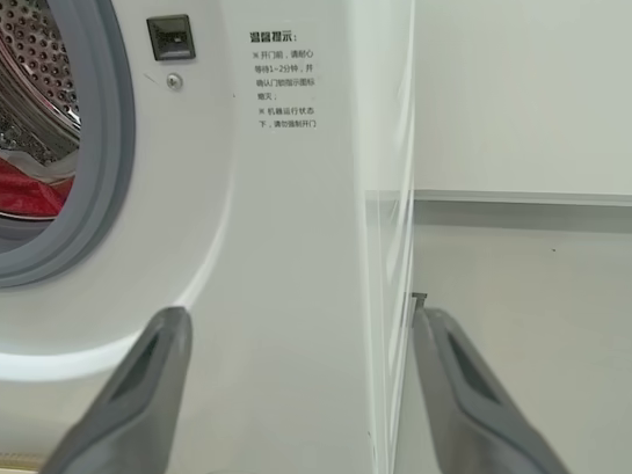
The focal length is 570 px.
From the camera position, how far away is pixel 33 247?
0.378 metres

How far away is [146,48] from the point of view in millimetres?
301

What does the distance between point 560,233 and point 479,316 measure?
27.5 centimetres

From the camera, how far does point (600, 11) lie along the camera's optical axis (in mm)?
782

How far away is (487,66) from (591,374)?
1.430 ft

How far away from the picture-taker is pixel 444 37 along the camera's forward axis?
0.832 meters

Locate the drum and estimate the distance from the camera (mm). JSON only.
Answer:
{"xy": [1, 6], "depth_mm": 692}

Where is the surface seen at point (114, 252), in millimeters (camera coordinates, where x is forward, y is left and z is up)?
(371, 133, -9)

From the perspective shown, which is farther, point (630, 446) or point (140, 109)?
point (630, 446)

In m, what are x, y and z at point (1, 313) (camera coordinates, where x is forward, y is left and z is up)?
(0.420, 0.241, -0.057)

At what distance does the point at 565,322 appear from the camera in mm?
788

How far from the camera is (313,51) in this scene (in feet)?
0.888

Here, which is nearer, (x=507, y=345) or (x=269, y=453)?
(x=269, y=453)

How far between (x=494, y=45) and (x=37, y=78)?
0.600 meters

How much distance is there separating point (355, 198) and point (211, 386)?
0.591ft

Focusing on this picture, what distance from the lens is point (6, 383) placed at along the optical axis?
1.418 ft

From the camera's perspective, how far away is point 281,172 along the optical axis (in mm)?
303

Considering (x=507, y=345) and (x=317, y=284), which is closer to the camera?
(x=317, y=284)
